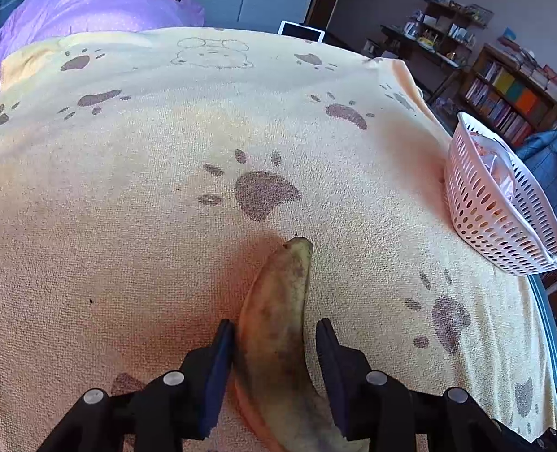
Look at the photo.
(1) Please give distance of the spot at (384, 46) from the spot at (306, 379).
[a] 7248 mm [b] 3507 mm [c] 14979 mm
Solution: b
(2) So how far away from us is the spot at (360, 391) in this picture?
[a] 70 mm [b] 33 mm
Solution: a
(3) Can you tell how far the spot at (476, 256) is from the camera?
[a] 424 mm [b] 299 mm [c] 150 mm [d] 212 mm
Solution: d
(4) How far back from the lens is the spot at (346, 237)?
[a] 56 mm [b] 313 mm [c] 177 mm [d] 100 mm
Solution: c
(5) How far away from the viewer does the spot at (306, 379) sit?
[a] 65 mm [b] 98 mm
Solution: b
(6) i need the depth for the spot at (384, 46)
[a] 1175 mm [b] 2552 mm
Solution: b
